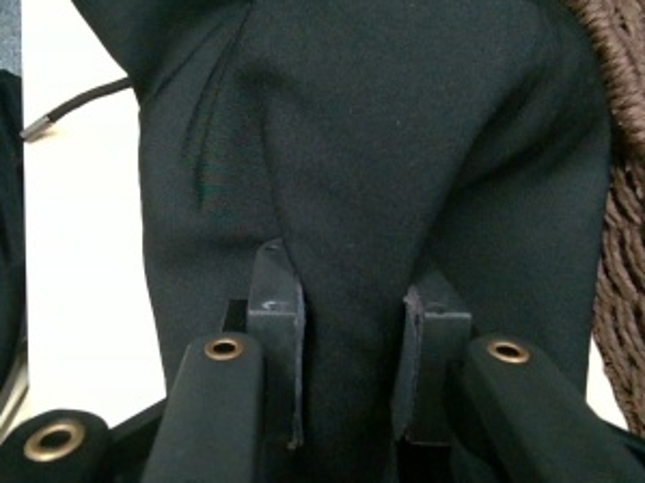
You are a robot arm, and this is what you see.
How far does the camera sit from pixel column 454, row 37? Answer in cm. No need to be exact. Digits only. 8
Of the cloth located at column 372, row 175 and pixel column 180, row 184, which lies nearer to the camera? cloth located at column 372, row 175
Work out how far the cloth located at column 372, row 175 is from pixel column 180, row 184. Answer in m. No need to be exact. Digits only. 0.06
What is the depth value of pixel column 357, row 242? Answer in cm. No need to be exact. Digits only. 8
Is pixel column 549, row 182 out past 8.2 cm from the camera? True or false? true
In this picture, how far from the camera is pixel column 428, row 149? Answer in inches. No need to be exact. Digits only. 3
